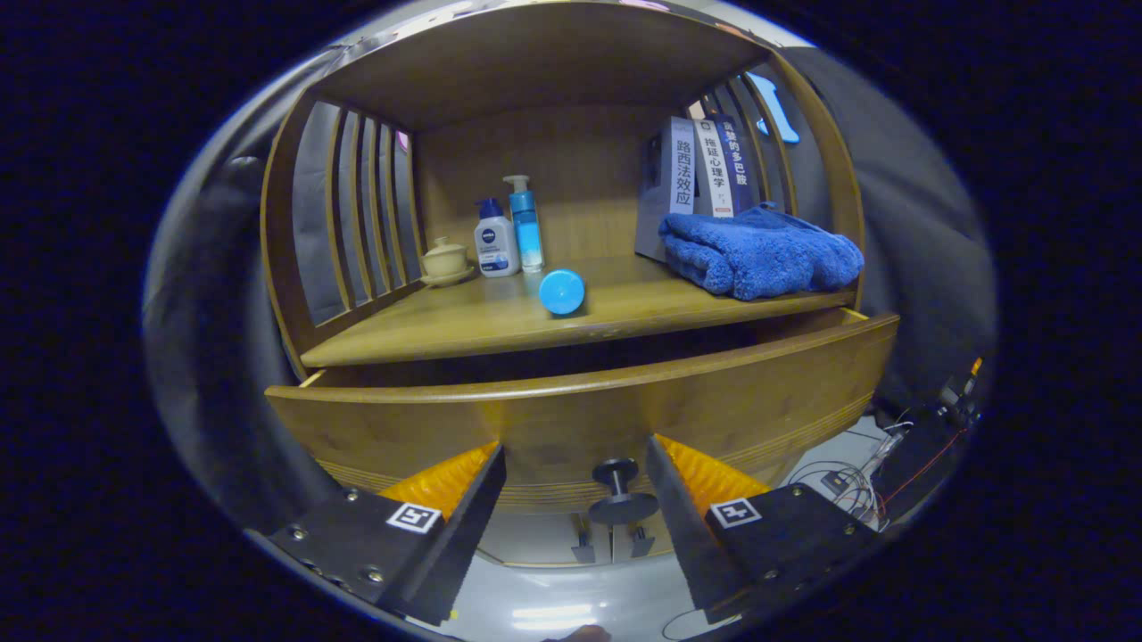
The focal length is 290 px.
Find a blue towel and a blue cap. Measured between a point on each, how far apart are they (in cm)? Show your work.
Blue towel: at (755, 255), depth ≈ 18.4 cm
Blue cap: at (560, 288), depth ≈ 19.9 cm
Gap across the image ≈ 14.8 cm
Depth gap = 19.9 - 18.4 = 1.5 cm
Distance = sqrt(gap across the image^2 + depth gap^2) = sqrt(14.8^2 + 1.5^2) = 14.9 cm
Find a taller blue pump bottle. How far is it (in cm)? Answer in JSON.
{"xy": [521, 199], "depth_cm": 40.5}
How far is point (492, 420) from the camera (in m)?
0.13
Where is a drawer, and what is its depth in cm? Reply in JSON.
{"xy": [751, 389], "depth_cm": 13.7}
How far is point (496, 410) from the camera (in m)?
0.13
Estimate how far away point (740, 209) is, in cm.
33.0
